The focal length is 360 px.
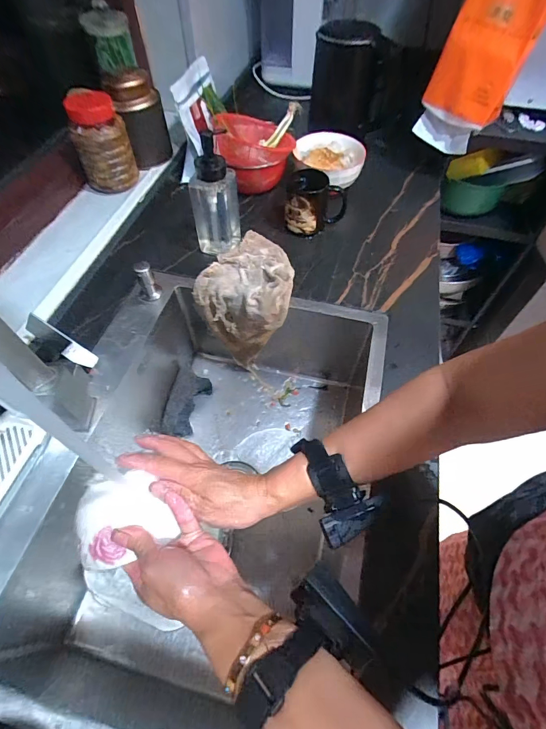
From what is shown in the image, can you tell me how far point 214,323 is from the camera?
70.0cm

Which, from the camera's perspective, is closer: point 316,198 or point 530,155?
point 316,198

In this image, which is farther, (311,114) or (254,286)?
(311,114)

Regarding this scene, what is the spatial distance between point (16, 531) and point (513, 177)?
1254 mm

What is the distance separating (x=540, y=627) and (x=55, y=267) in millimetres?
787

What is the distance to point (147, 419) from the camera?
696 millimetres

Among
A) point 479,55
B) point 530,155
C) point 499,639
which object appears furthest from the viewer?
point 530,155

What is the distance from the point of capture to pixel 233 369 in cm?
80.5

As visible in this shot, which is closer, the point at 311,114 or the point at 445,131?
the point at 445,131

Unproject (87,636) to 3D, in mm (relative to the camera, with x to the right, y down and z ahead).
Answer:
(-276, 404, 543)

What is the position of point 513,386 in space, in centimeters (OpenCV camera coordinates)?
(18.1, 1.7, 27.4)

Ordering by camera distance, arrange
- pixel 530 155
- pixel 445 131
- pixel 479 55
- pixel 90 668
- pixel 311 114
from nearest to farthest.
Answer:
1. pixel 90 668
2. pixel 479 55
3. pixel 445 131
4. pixel 530 155
5. pixel 311 114

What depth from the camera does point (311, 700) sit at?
226 mm

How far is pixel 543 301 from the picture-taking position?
38.49 inches

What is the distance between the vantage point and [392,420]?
0.333m

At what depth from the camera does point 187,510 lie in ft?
1.106

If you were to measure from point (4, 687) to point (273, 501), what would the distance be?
32.7cm

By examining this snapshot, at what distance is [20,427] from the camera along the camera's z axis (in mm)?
485

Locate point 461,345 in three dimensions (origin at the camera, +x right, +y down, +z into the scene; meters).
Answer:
(0.701, -0.071, 1.357)

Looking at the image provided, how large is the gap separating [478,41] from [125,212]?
0.719 m

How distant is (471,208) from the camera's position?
1.010m

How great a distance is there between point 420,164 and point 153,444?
33.98 inches

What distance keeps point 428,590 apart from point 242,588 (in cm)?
23.1
